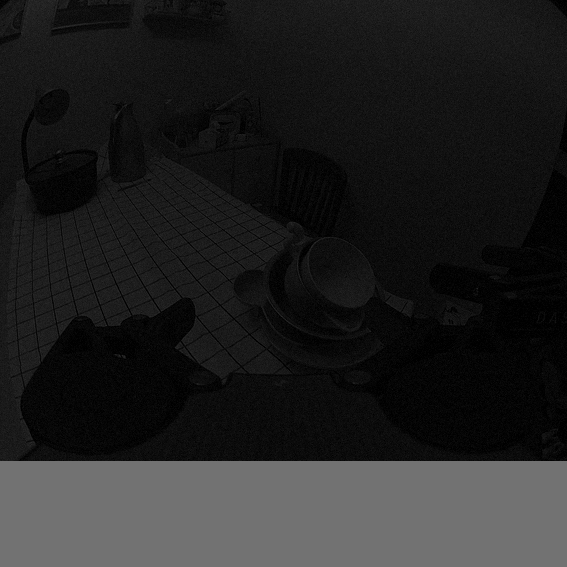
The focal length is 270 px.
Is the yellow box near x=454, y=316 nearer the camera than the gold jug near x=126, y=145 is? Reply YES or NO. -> NO.
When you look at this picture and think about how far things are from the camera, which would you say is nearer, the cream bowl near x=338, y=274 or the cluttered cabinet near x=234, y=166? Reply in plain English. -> The cream bowl.
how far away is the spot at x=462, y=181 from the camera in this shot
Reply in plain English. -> Estimated at 0.821 metres.
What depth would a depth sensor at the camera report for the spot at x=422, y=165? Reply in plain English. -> Maybe 0.920 metres.
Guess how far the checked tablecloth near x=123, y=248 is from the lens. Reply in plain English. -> It's 0.500 metres away.
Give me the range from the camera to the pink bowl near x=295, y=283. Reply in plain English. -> The depth is 0.326 metres.
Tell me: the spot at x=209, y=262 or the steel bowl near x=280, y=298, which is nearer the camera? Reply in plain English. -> Looks like the steel bowl near x=280, y=298.
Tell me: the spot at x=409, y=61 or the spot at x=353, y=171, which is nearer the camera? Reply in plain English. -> Looks like the spot at x=409, y=61.
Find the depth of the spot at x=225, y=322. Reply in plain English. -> Roughly 0.388 metres.
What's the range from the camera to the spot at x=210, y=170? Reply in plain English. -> The spot at x=210, y=170 sits about 1.149 metres away.
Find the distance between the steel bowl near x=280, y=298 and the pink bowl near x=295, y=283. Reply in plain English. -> They're about 0.032 metres apart.
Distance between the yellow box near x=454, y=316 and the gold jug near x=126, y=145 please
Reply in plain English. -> Best guess: 1.387 metres.
